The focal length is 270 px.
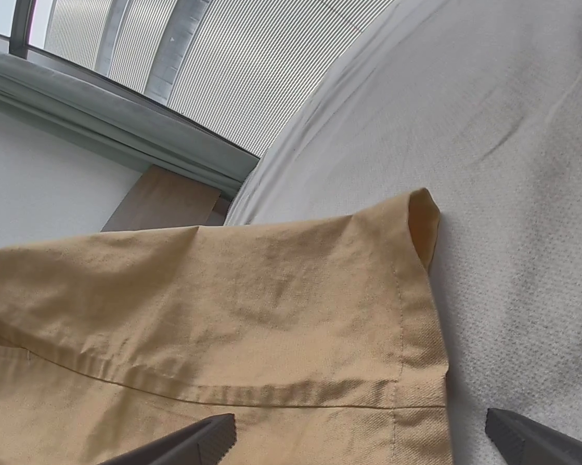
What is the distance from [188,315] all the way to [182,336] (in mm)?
15

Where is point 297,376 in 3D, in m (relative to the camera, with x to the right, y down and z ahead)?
(0.001, 0.066, 0.114)

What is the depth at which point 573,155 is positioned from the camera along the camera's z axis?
0.199 ft

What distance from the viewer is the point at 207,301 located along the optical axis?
0.176m

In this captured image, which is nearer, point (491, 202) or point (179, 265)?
point (491, 202)

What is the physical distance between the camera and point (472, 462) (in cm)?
4.9

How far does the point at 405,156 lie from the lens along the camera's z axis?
0.161 m

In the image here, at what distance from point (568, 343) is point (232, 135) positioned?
144.3 centimetres

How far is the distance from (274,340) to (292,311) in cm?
1.9

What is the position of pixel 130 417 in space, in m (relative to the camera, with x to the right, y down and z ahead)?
(-0.106, 0.105, 0.135)

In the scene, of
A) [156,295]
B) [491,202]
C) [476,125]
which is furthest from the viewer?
[156,295]

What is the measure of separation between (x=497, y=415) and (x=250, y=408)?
11.1 cm

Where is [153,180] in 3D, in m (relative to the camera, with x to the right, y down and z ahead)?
(-0.682, -0.268, 1.319)

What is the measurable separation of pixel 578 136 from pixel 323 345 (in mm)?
139

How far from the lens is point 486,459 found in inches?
1.80

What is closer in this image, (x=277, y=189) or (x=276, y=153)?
(x=277, y=189)

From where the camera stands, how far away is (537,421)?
39mm

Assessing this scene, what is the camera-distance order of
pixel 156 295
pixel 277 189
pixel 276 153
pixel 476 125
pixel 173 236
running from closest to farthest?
pixel 476 125 → pixel 156 295 → pixel 173 236 → pixel 277 189 → pixel 276 153

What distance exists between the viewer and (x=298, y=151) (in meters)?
0.482

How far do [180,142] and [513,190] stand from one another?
4.501 ft

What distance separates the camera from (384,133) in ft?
0.675

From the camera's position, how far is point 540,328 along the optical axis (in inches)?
2.02

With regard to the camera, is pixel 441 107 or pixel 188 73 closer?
pixel 441 107
